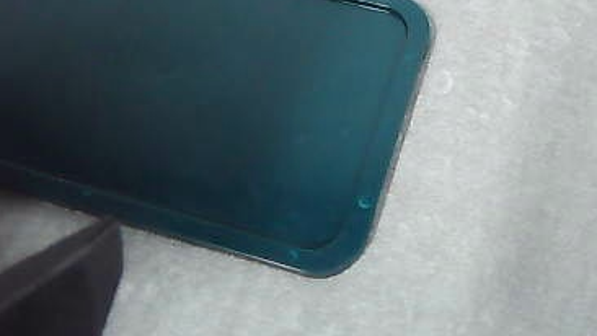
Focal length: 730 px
Input: Identify whether the dark tray located at <168, 84> is left or right of the gripper in the image.
Output: Left
Input: Given the gripper's current pointing direction, how far ahead of the fingertips is the dark tray located at <168, 84>?
Output: 26.4 cm
